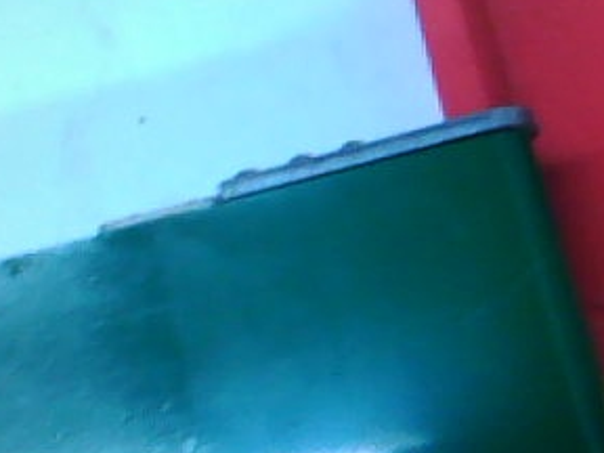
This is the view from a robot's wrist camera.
[request] What's the depth of point (x=588, y=162) in this frame? Measure in centimetres.
[reply] 32.0 cm, roughly.
[request] What's the depth of the red tray at (x=571, y=59) in this frame? Measure in centimetres.
[reply] 32.9 cm, roughly.
[request] What's the depth of point (x=173, y=447) in this frame? Measure in centimetres.
[reply] 24.6 cm, roughly.
